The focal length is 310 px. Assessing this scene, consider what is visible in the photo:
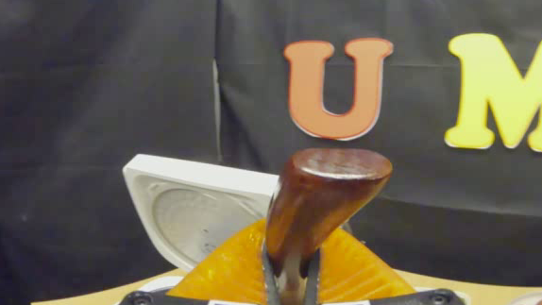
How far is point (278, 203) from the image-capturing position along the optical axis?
0.313 feet

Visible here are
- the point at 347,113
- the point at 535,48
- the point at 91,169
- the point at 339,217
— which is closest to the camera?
the point at 339,217

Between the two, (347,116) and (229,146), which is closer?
(347,116)

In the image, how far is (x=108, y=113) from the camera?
103.2 centimetres

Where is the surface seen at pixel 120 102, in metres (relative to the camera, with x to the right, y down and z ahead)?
(-0.573, -0.192, 1.037)

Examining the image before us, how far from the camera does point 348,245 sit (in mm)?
120

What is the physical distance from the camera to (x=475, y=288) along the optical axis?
1.743 ft

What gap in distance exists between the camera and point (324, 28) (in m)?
0.81

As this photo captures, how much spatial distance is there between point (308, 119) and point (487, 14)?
0.61 metres

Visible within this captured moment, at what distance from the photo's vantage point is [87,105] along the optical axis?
1.00 m

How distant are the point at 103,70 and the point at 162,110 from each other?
300 millimetres

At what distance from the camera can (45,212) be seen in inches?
37.97

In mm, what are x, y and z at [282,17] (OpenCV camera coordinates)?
(35, -491, 893)

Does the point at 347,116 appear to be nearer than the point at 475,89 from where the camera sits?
No

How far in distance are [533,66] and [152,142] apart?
49.68 inches

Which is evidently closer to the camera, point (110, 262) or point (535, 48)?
point (535, 48)

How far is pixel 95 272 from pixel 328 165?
1.46 metres

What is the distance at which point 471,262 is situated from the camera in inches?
24.39

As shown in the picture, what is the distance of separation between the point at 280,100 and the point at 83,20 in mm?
842

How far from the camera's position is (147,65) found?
1.04 metres

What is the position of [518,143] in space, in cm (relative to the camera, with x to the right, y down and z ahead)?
(58.2, 0.8, 54.4)

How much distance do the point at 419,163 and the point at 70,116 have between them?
1190mm

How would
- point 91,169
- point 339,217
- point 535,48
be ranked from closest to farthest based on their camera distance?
1. point 339,217
2. point 535,48
3. point 91,169
